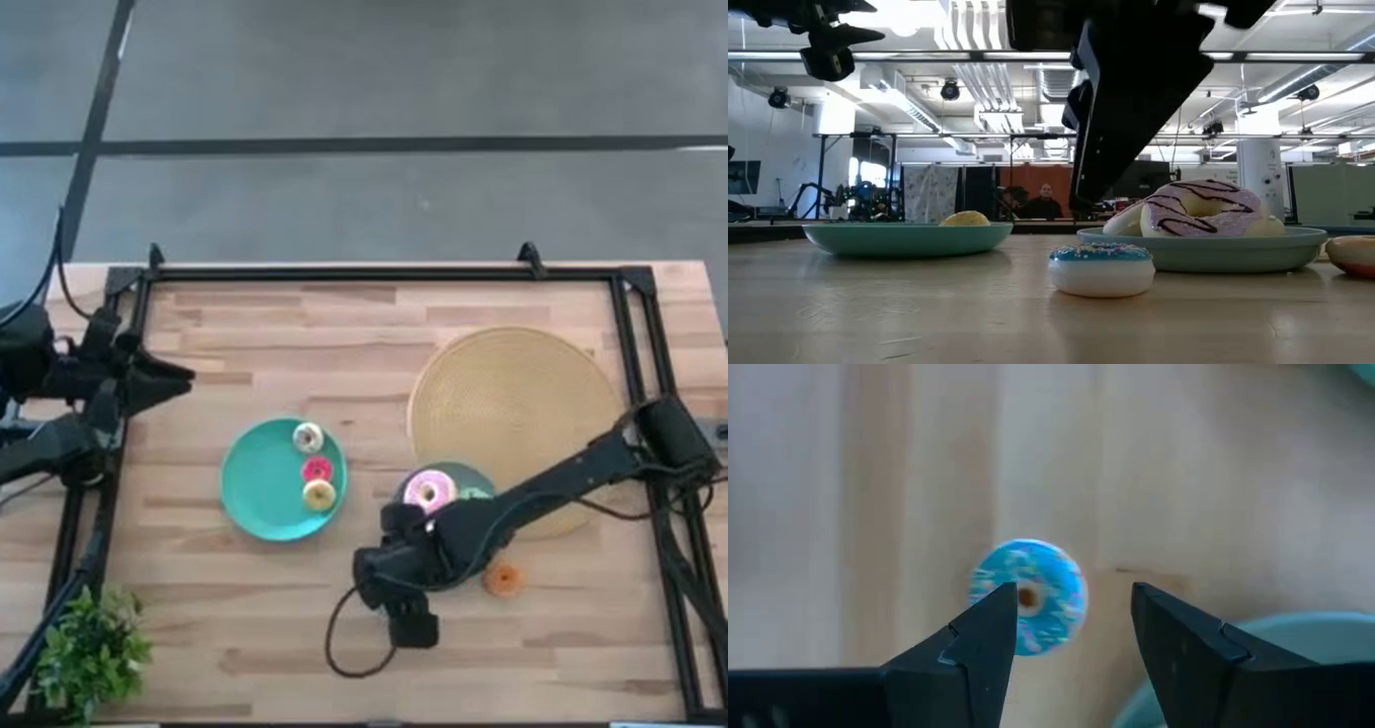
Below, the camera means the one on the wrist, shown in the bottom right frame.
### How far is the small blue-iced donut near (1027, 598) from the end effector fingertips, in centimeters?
3.1 cm

